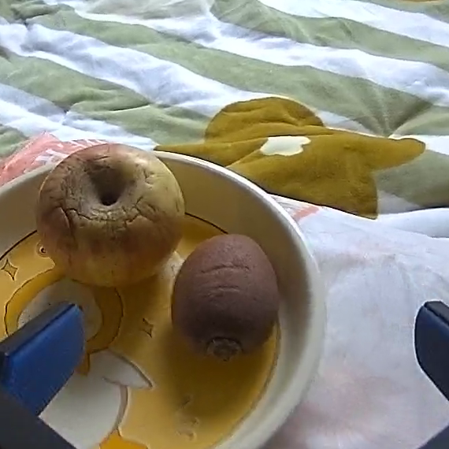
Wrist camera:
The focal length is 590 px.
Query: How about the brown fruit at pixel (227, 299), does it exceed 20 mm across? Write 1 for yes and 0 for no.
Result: 1
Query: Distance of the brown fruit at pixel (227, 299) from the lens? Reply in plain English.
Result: Roughly 253 mm.
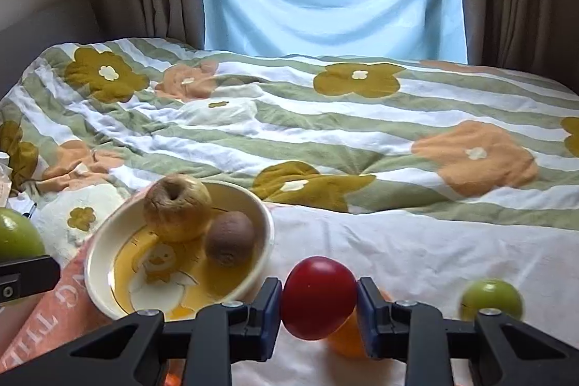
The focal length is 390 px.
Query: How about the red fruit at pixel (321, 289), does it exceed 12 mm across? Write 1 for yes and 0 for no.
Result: 1
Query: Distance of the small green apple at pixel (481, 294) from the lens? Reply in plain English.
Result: Roughly 273 mm.
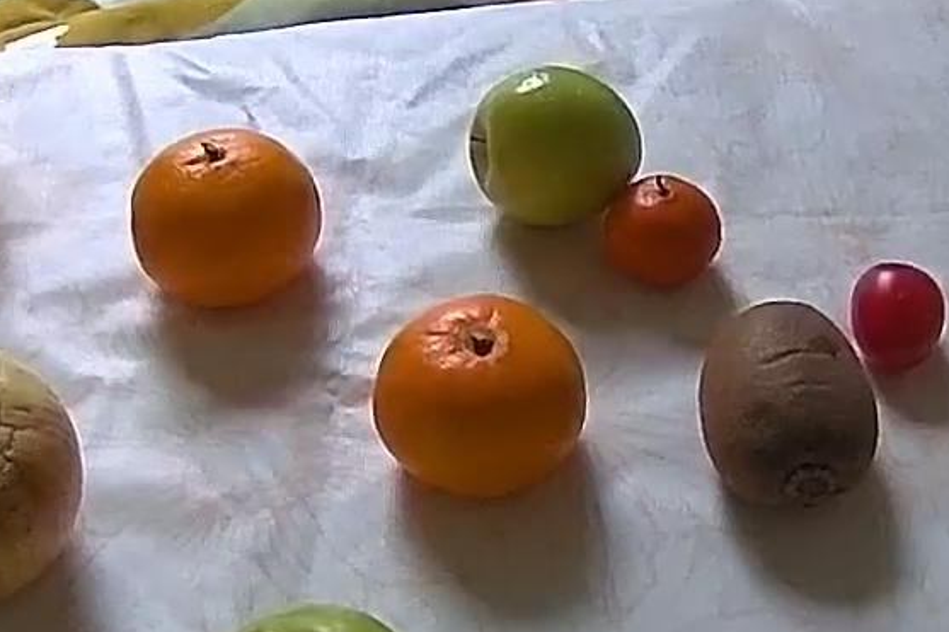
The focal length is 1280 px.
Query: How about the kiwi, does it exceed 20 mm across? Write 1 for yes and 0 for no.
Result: 1
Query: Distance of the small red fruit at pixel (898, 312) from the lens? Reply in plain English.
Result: Roughly 372 mm.
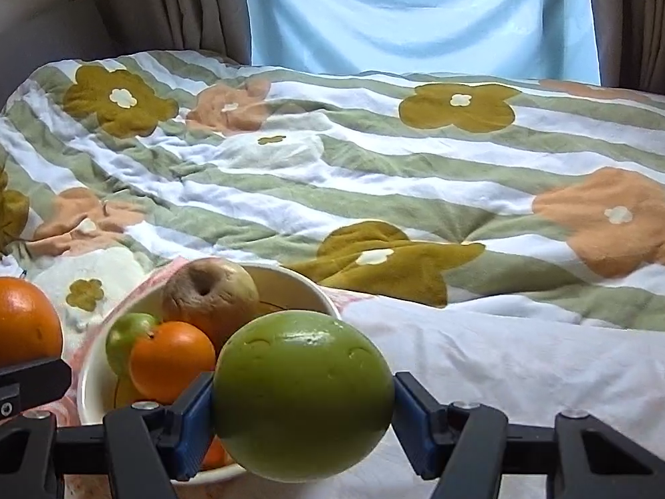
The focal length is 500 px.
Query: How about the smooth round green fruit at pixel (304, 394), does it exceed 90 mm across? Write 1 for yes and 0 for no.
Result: 0
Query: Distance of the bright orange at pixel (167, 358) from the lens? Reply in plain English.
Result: Roughly 299 mm.
